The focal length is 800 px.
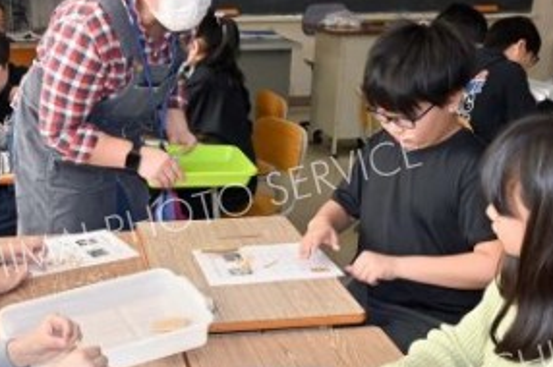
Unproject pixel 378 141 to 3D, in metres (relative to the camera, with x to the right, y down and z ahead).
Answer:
(0.26, -0.10, 2.12)

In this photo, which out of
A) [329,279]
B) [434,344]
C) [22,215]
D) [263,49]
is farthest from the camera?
[263,49]

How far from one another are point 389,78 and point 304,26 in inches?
173

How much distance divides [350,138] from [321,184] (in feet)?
2.48

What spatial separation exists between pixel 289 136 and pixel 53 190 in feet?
4.03

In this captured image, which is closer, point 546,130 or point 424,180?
point 546,130

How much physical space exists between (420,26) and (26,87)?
3.24 ft

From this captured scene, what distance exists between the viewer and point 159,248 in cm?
188

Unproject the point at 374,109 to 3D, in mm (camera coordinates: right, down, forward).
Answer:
(217, -167, 1877)

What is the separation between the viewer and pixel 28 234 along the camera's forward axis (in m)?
2.14

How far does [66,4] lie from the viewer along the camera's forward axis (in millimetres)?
1935

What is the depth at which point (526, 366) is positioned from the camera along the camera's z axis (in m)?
1.27

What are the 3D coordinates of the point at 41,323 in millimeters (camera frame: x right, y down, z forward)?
(-428, 256, 1407)

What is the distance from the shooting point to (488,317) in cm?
146

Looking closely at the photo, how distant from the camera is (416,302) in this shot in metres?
1.95

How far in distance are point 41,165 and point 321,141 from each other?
13.2ft

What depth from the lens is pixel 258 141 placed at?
131 inches

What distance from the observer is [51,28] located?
6.33 feet

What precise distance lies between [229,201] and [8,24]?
3305 mm

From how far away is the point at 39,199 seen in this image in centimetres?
207

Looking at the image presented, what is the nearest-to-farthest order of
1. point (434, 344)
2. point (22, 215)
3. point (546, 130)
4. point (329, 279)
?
point (546, 130)
point (434, 344)
point (329, 279)
point (22, 215)

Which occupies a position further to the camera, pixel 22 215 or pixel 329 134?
pixel 329 134

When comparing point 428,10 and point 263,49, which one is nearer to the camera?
point 263,49
